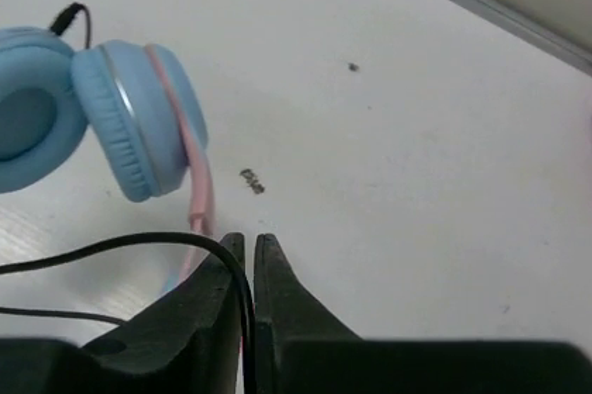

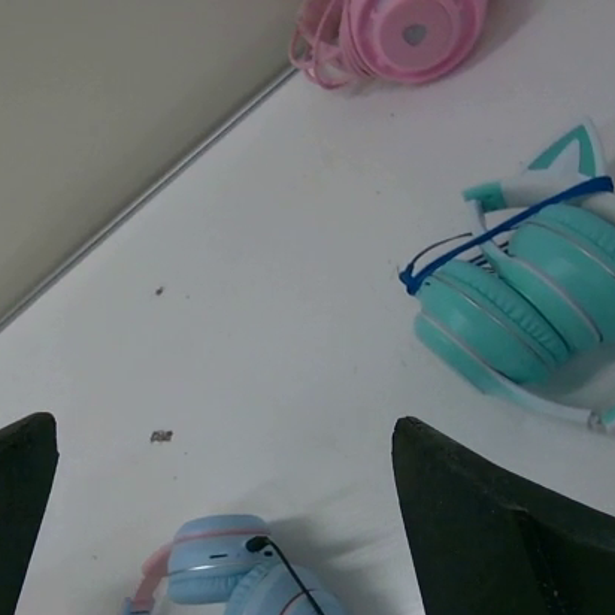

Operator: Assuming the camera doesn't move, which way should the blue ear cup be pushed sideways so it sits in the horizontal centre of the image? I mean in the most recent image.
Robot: right
